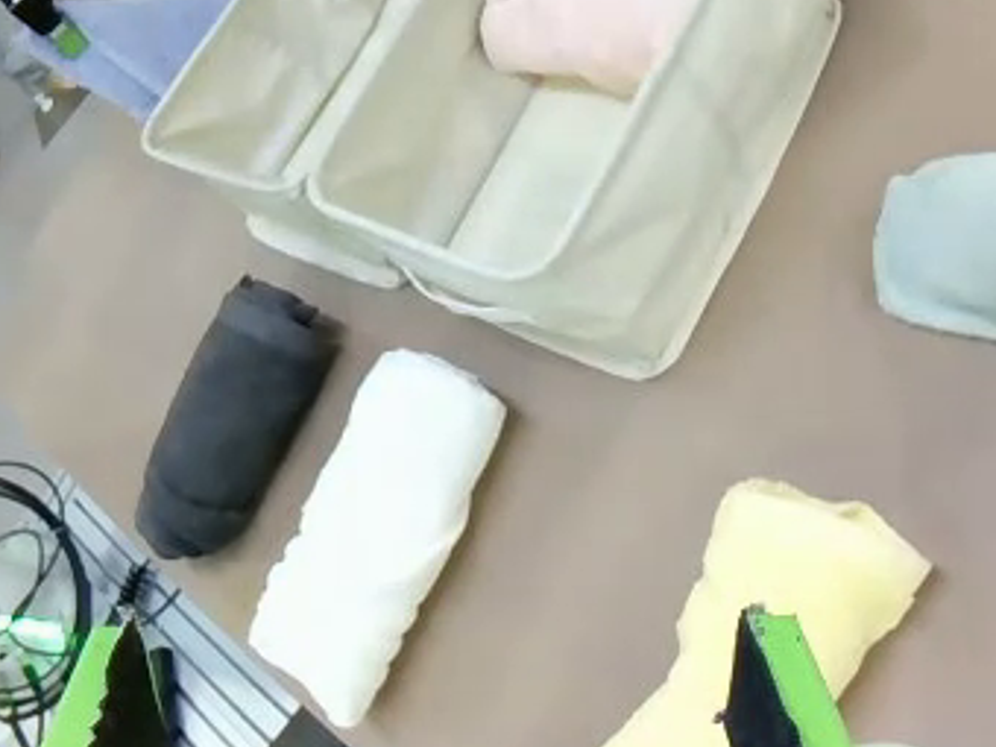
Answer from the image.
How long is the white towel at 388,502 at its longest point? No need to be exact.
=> 21 centimeters
